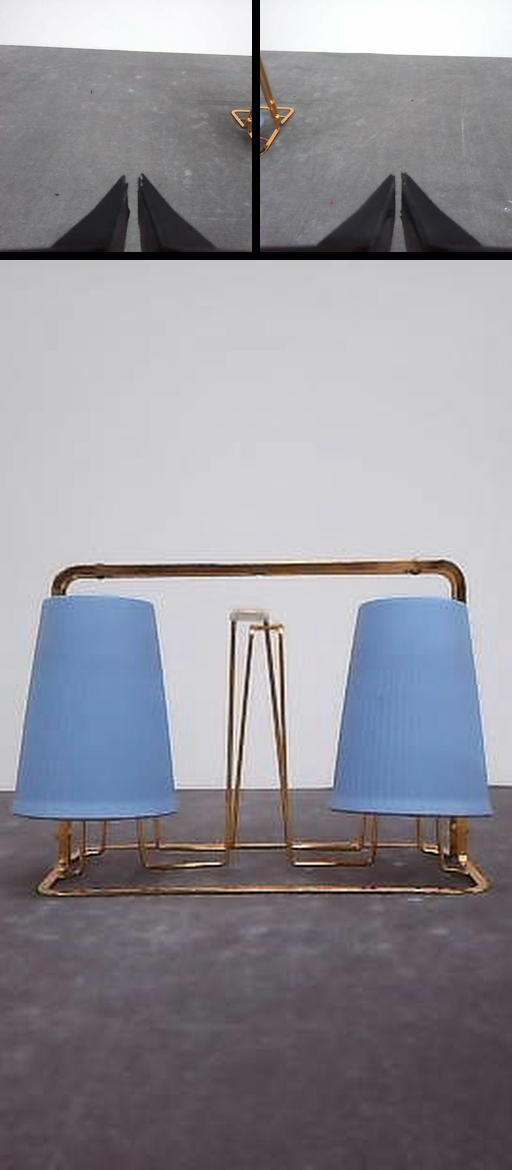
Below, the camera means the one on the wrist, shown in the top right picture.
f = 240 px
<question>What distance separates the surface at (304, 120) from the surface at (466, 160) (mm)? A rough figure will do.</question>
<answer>I'd say 257 mm.</answer>
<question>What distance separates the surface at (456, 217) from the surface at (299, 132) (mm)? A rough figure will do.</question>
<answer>I'd say 252 mm.</answer>
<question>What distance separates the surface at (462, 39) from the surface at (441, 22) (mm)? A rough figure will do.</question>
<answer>I'd say 77 mm.</answer>
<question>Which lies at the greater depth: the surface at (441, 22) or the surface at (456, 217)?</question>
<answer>The surface at (441, 22) is the farther one.</answer>
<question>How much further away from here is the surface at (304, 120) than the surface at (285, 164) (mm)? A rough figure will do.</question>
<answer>The surface at (304, 120) sits 85 mm further back.</answer>
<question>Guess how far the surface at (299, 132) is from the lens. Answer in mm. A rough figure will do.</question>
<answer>That's 364 mm.</answer>
